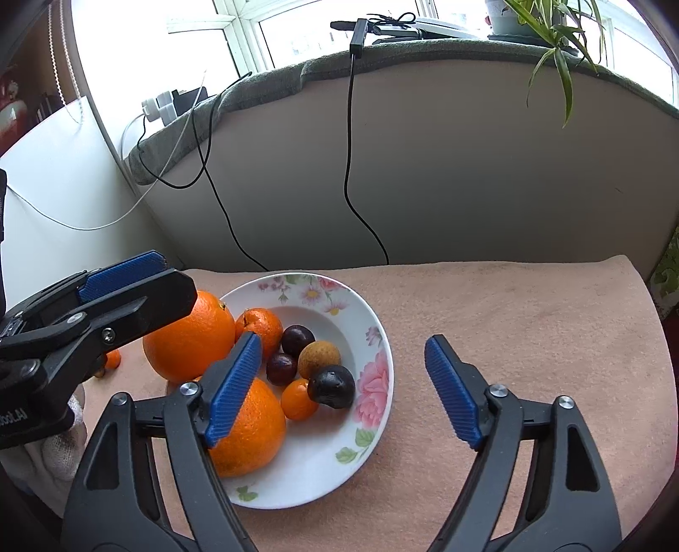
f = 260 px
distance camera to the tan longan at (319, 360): 0.16 m.
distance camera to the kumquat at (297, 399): 0.14 m.
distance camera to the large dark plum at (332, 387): 0.13 m.
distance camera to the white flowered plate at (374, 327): 0.16 m.
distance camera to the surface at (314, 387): 0.14 m.
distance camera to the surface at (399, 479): 0.11 m.
